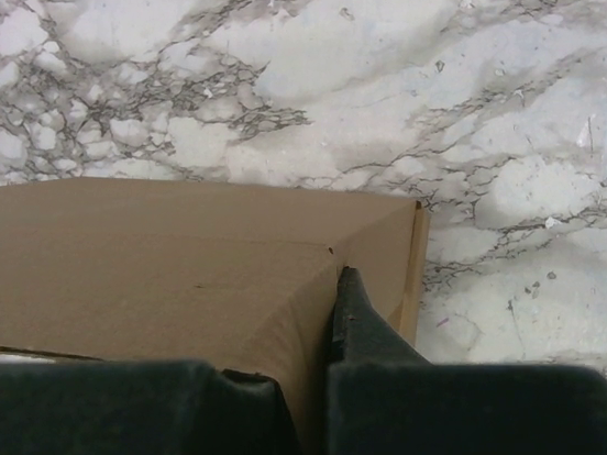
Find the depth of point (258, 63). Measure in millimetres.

374

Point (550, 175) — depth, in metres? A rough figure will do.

0.31

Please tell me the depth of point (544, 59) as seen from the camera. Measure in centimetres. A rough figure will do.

30

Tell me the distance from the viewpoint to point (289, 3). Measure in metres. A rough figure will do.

0.36

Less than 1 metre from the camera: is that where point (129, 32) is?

yes

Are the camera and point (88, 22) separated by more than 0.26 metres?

yes

